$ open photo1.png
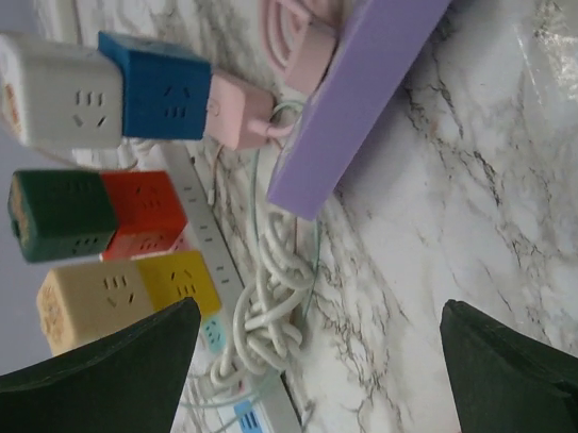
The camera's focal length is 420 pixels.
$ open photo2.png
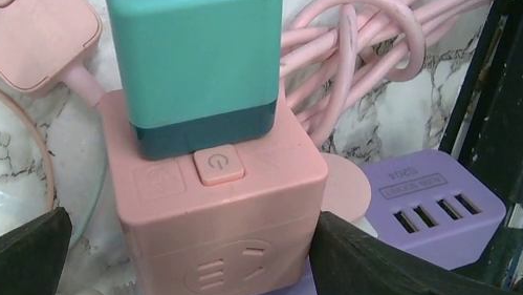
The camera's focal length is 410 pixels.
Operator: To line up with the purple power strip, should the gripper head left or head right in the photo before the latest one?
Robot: Right.
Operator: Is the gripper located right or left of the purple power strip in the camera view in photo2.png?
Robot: Left.
